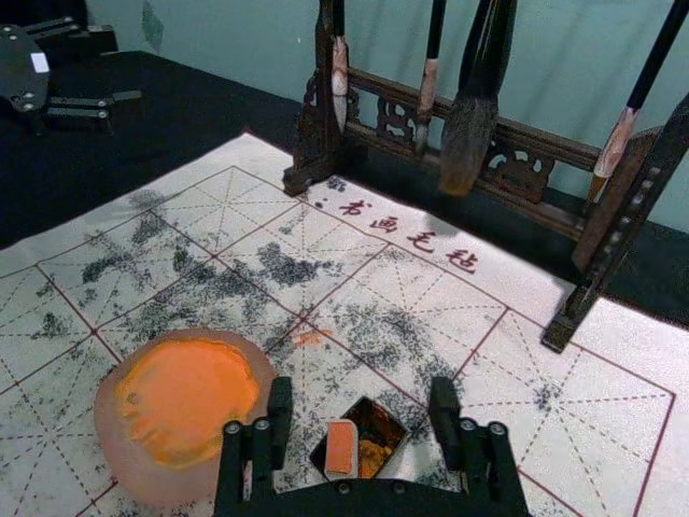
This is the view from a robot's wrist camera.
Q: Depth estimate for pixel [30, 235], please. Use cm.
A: 35.6
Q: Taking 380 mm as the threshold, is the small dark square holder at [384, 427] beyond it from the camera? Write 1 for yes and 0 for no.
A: 0
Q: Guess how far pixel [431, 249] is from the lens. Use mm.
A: 330
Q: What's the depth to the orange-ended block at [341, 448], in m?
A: 0.152
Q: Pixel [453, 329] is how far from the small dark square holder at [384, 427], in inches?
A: 3.9
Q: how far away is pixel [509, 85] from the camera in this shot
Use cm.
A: 37.2
